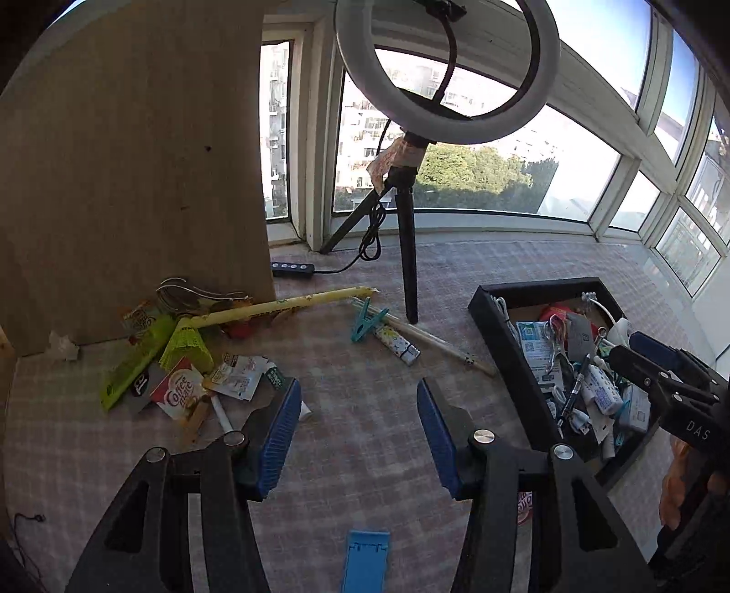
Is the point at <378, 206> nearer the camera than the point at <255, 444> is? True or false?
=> False.
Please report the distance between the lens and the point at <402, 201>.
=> 11.5 inches.
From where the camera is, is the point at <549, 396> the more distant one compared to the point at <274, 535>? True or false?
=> True.
